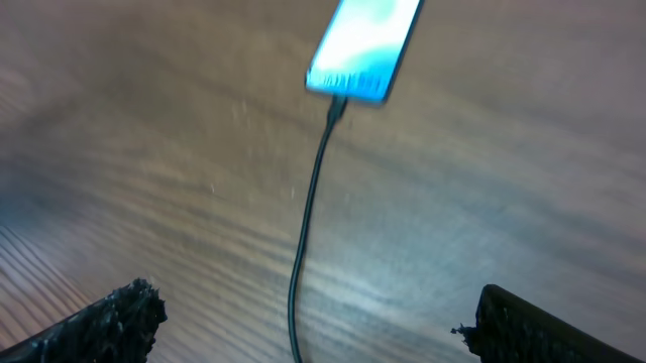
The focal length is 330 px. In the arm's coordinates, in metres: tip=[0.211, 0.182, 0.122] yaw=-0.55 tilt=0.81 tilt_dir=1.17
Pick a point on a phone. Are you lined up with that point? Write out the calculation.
Phone: at (357, 56)
Going straight down, the gripper lands at: (351, 305)
Error right in the picture ≈ 0.012 m
Error up in the picture ≈ 0.203 m
Picture right, in the arm's axes = (cos(yaw), sin(yaw)) = (cos(-0.55), sin(-0.55)) = (0.853, -0.523)
Picture up, in the arm's axes = (-sin(yaw), cos(yaw)) = (0.523, 0.853)
Move = error right * picture right + error up * picture up = 0.012 * (0.853, -0.523) + 0.203 * (0.523, 0.853) = (0.116, 0.167) m
New position = tip + move = (0.211, 0.182) + (0.116, 0.167) = (0.327, 0.349) m
Distance to move = sqrt(0.116^2 + 0.167^2) = 0.203 m
Lined up (within 0.02 m)? 0.203 >= 0.02, so no
